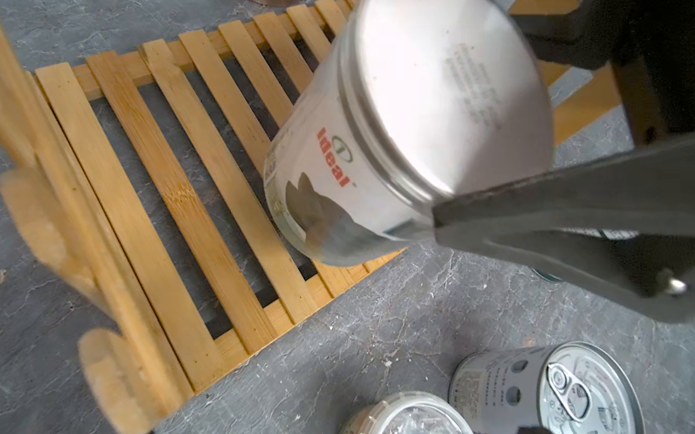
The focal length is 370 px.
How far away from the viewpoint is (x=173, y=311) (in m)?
0.204

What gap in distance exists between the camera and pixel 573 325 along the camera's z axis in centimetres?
33.2

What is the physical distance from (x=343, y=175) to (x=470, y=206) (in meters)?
0.043

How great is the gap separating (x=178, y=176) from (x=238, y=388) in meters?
0.130

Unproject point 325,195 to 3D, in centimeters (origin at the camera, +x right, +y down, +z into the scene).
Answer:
(-0.9, -0.7, 14.1)

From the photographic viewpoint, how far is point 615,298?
11.7 cm

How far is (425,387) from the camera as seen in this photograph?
263mm

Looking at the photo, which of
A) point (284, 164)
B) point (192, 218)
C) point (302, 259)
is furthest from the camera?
point (302, 259)

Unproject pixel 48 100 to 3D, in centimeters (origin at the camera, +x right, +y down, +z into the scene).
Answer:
(-18.6, -6.7, 22.6)

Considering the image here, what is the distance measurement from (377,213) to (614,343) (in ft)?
1.086

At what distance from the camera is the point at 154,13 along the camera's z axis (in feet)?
0.969

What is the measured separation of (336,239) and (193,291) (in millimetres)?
122

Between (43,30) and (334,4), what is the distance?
0.226 meters

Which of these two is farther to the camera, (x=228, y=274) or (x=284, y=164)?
(x=228, y=274)

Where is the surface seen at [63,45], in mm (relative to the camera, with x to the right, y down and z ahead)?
(-200, -112, 259)

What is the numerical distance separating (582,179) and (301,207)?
100 millimetres

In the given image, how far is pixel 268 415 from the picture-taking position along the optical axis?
22.0 cm

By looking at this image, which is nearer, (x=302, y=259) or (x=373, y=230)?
(x=373, y=230)

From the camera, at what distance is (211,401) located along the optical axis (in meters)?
0.211

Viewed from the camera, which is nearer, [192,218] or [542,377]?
[542,377]

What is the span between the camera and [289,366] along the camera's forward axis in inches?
9.23

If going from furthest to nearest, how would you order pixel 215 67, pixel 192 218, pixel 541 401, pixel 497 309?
pixel 497 309 → pixel 215 67 → pixel 192 218 → pixel 541 401

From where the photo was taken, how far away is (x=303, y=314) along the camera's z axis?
0.760 ft
